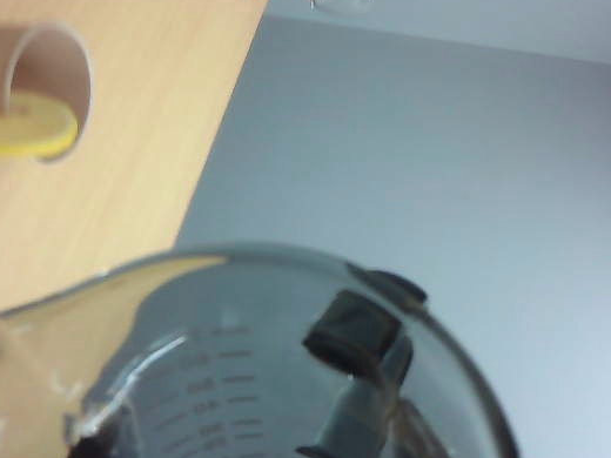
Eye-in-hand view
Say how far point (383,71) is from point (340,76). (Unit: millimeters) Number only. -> 180
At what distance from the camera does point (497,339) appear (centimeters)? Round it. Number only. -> 153
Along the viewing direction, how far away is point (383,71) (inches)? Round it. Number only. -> 84
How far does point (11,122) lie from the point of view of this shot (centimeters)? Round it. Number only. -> 26
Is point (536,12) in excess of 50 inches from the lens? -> Yes
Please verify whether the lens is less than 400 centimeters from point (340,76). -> Yes
